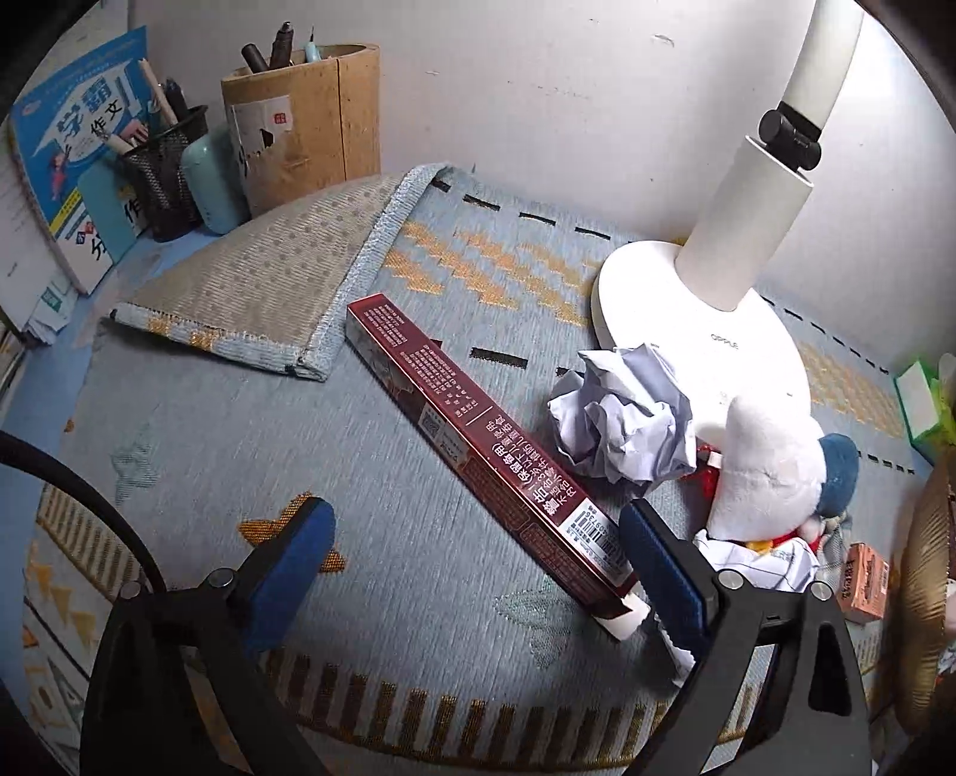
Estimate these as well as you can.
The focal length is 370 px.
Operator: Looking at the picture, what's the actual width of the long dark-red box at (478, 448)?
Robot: 1.1 inches.
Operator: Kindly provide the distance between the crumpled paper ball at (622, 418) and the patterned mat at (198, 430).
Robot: 6.9 inches.
